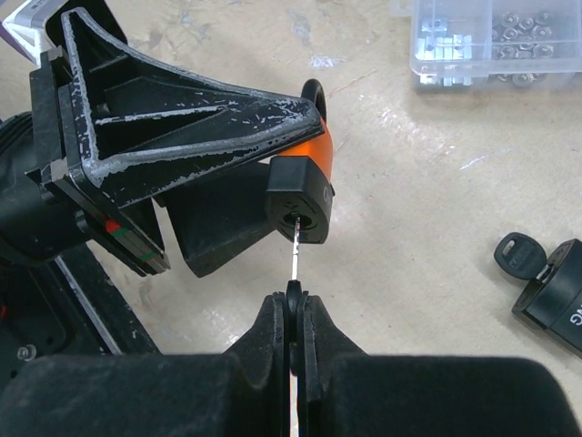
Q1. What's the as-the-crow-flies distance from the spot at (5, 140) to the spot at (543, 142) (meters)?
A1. 0.310

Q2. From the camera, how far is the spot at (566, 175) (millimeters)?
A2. 257

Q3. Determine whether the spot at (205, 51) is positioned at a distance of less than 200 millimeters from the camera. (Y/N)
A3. N

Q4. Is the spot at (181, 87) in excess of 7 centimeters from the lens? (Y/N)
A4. Y

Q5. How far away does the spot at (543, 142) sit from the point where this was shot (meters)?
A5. 0.265

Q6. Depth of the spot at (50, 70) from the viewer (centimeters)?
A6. 17.2

